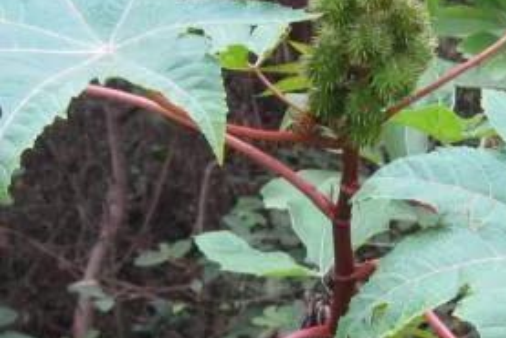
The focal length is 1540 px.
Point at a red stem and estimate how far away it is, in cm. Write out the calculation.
Pixel: (229, 143)
Edges: (90, 84), (331, 201)
Size in pixels = sqrt((331 - 90)**2 + (201 - 84)**2) = 268 px
Physical size ~ 15.7 cm
Depth = focal length * physical size / size in pixels = 1540 * 15.7 / 268 = 90.2 cm
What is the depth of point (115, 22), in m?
0.901
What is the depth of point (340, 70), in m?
0.870
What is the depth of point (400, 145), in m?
1.140
